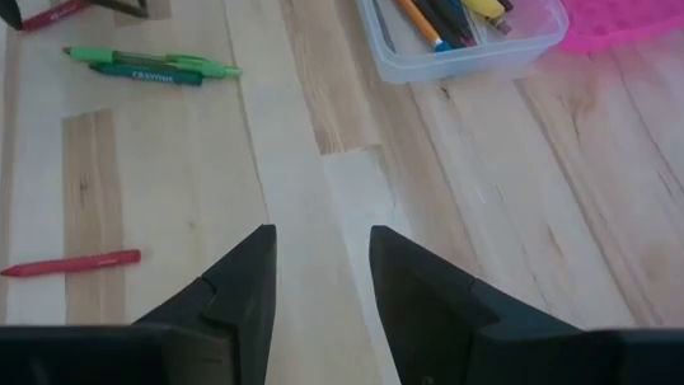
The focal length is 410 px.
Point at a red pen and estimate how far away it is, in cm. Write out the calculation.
Location: (123, 257)
Endpoints: (1, 274), (140, 255)
Size in the image = √((140 - 1)² + (274 - 255)²) = 140 px
Physical size ≈ 8.9 cm
Distance from the camera = focal length · physical size / size in the image = 410 · 8.9 / 140 = 26.1 cm
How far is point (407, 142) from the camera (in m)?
0.29
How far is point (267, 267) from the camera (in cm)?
8.5
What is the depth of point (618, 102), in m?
0.30
